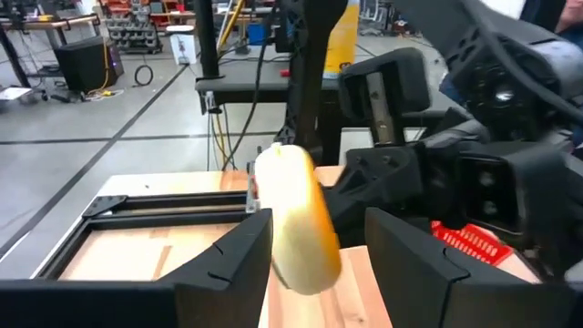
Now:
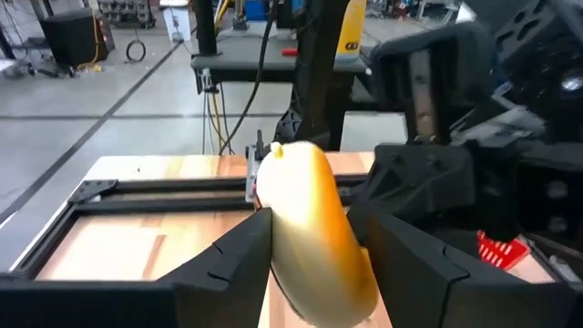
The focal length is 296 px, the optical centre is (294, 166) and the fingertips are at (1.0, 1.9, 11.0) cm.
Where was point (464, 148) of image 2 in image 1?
[412, 148]
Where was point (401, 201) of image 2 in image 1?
[363, 195]
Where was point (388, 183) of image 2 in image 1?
[355, 181]
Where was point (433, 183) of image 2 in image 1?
[387, 178]
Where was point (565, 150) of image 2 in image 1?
[496, 148]
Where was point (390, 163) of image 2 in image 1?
[357, 165]
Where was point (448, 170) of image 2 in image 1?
[399, 166]
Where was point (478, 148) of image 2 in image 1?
[425, 148]
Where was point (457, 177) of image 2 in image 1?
[407, 172]
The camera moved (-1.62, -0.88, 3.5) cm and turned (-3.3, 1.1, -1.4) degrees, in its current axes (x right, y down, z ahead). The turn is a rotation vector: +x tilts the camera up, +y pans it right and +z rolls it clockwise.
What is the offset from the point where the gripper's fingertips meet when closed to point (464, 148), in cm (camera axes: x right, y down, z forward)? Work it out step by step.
In image 1: (412, 148)
Lens distortion: small
With the camera's turn undone = (412, 148) rotated by (3.3, -1.1, 1.4) degrees = (407, 134)
Parallax in x = 407 - 464 = -57 px
Pixels from centre = 407 - 294 = 113 px
Depth = (focal length * move right - pixels from centre * move ahead) / parallax = (296 * (-1.62) - 113 * 3.5) / (-57) = (-479.52 - 395.5) / (-57) = -875.02 / (-57) = 15.4 cm
Right of the camera = (x - centre x) * depth / focal length = (464 - 294) * 15.4 / 296 = 8.8 cm
Down from the camera = (y - centre y) * depth / focal length = (148 - 166) * 15.4 / 296 = -0.9 cm
From the fingertips = (right, down, depth) - fingertips = (8.8, -0.9, 15.4) - (1.0, 1.9, 11.0) = (7.8, -2.8, 4.4) cm
Is that point where the fingertips would close? no
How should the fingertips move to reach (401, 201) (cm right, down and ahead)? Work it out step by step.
In image 1: (363, 195)
Lens distortion: small
With the camera's turn undone = (363, 195) rotated by (3.3, -1.1, 1.4) degrees = (356, 179)
Parallax in x = 356 - 401 = -45 px
Pixels from centre = 356 - 294 = 62 px
Depth = (focal length * move right - pixels from centre * move ahead) / parallax = (296 * (-1.62) - 62 * 3.5) / (-45) = (-479.52 - 217) / (-45) = -696.52 / (-45) = 15.5 cm
Right of the camera = (x - centre x) * depth / focal length = (401 - 294) * 15.5 / 296 = 5.6 cm
Down from the camera = (y - centre y) * depth / focal length = (201 - 166) * 15.5 / 296 = 1.8 cm
From the fingertips = (right, down, depth) - fingertips = (5.6, 1.8, 15.5) - (1.0, 1.9, 11.0) = (4.6, -0.1, 4.5) cm
Is that point where the fingertips would close? no
